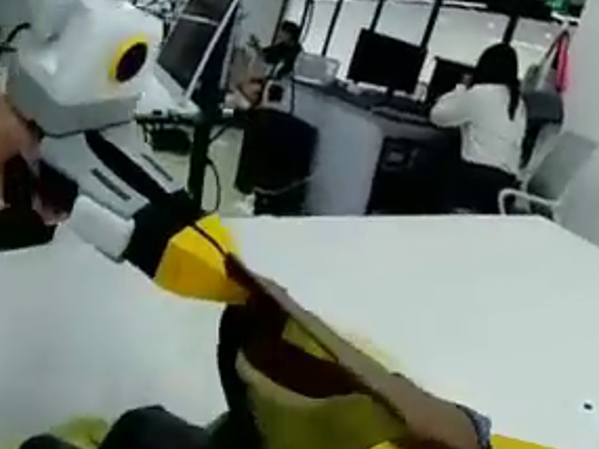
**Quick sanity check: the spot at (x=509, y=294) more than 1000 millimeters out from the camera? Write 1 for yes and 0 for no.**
0

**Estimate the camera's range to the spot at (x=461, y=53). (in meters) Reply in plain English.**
Along the camera's viewing axis, the spot at (x=461, y=53) is 3.775 meters out.

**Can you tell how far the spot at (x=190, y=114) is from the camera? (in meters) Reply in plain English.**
The distance between the lens and the spot at (x=190, y=114) is 0.637 meters.

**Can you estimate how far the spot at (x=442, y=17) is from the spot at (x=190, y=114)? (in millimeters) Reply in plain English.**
The real-world distance between the spot at (x=190, y=114) and the spot at (x=442, y=17) is approximately 4146 millimeters.

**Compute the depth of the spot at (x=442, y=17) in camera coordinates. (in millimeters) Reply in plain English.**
The spot at (x=442, y=17) sits 3983 millimeters from the camera.

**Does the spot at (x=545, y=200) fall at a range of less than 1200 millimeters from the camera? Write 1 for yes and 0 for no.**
0

